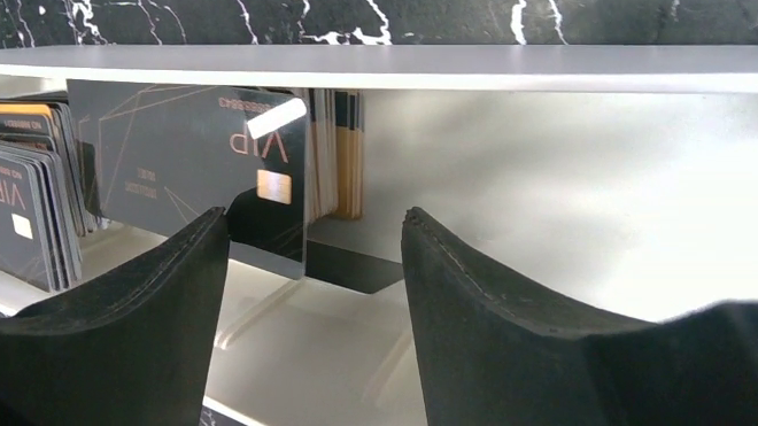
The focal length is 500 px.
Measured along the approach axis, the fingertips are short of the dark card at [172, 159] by 20 millimetres.
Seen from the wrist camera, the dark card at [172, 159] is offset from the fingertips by 45 millimetres to the left.
